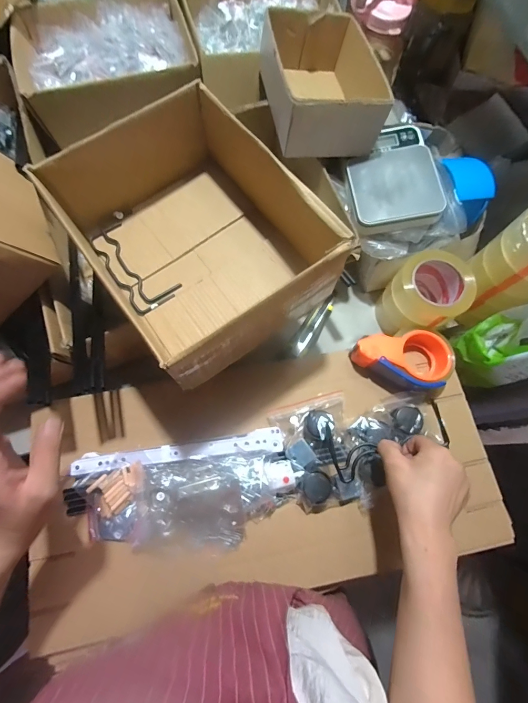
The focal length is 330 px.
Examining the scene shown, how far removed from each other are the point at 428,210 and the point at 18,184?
680mm

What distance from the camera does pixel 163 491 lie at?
438 millimetres

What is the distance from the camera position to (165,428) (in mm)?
502

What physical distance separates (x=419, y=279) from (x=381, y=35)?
511mm

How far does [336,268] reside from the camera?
1.255 feet

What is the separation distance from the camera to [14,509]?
0.892ft

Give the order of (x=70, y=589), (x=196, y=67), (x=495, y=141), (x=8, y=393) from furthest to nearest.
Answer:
(x=495, y=141) → (x=196, y=67) → (x=70, y=589) → (x=8, y=393)

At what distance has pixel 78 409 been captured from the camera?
511 mm

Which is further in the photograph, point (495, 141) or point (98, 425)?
point (495, 141)

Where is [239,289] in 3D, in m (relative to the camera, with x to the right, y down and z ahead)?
(-0.036, -0.090, 0.472)

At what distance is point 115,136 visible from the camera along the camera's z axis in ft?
1.378

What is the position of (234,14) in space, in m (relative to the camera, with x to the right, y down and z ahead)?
(-0.066, -0.766, 0.746)

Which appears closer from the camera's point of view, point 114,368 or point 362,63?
point 114,368

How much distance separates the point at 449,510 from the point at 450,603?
0.084m

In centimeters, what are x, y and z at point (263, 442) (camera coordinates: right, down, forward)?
(-0.1, 13.2, 47.6)

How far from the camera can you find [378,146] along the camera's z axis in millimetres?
587

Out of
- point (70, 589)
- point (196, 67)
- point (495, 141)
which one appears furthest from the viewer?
point (495, 141)

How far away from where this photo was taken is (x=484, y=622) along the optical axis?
1181mm

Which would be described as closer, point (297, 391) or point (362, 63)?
point (297, 391)

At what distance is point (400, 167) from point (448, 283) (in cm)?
22.2

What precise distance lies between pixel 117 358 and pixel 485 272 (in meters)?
0.620

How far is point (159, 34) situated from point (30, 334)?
2.195 feet

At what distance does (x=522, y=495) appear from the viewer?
1.173 m
